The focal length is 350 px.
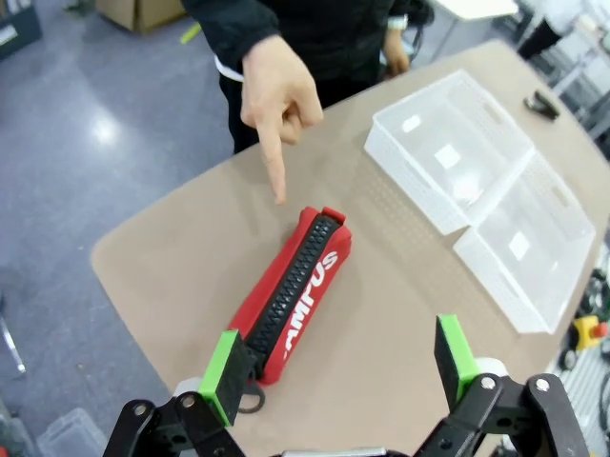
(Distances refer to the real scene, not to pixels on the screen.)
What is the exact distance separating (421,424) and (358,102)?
1.725ft

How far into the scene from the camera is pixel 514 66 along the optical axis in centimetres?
80.1

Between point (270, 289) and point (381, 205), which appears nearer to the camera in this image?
point (270, 289)

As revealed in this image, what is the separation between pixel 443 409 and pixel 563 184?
478 millimetres

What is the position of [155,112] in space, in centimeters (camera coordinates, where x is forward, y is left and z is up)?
(153.8, 74.8, 60.1)

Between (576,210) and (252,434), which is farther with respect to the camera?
(576,210)

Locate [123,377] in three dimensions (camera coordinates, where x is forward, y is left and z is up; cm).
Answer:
(108.5, 68.1, -53.7)

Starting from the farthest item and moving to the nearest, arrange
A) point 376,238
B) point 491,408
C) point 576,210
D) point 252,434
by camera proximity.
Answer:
point 576,210 → point 376,238 → point 252,434 → point 491,408

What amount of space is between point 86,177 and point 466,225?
153.7 centimetres

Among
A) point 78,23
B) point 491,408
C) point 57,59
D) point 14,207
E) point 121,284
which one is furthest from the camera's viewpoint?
point 78,23

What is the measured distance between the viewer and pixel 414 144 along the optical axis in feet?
1.86

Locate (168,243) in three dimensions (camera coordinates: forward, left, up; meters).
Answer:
(0.421, 0.177, -0.013)

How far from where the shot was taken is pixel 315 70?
673 mm

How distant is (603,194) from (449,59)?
1.876 ft

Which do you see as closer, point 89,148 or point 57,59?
point 89,148

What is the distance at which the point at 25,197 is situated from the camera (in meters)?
1.24

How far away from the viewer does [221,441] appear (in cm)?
7.8

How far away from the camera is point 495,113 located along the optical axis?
1.901ft

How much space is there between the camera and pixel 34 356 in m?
1.01

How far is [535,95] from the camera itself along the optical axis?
2.286 feet

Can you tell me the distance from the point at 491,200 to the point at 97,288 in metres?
1.35

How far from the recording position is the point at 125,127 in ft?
4.84

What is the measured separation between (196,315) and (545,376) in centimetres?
38.3
